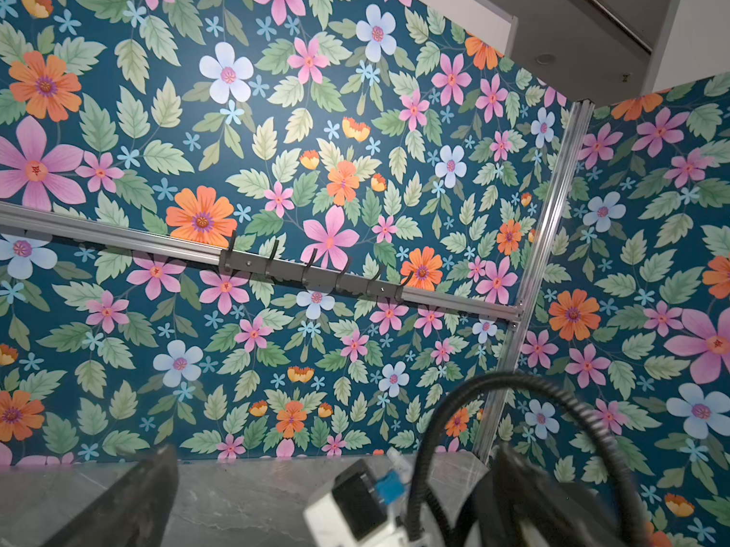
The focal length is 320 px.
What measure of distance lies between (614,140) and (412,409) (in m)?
0.78

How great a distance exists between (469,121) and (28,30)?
0.80m

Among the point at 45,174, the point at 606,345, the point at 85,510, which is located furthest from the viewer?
the point at 606,345

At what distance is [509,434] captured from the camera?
916 millimetres

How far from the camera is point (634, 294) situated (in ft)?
2.41

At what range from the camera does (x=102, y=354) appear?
536 millimetres

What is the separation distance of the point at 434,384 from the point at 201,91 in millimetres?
813

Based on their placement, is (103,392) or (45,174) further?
(103,392)

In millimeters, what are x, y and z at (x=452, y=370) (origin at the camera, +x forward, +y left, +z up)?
(892, -232, -248)

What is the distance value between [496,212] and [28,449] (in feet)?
3.51

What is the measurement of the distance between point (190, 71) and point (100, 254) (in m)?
0.33

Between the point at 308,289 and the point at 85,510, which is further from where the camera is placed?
the point at 308,289

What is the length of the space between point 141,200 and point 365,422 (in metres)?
0.67

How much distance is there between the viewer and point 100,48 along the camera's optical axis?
1.542 ft

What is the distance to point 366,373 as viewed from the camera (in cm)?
78.3

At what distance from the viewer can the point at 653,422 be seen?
26.43 inches

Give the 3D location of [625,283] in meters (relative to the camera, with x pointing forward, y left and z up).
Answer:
(0.751, -0.564, -0.021)

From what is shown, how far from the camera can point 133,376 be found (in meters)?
0.56

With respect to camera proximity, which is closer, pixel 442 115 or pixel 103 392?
pixel 103 392

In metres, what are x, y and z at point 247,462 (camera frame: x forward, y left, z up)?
(0.650, 0.250, -0.374)

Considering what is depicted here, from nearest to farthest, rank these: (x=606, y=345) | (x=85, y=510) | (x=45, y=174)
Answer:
(x=85, y=510) → (x=45, y=174) → (x=606, y=345)

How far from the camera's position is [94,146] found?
19.11 inches

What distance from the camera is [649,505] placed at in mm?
656
